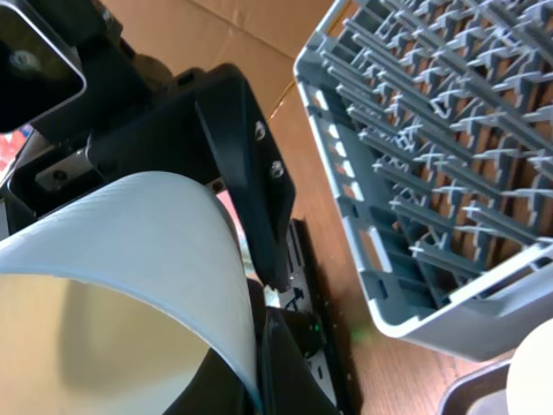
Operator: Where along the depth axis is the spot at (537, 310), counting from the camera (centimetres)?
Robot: Maybe 27.3 cm.
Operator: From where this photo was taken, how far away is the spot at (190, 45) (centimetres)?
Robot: Around 74.9 cm.
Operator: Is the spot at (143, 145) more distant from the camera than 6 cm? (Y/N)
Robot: Y
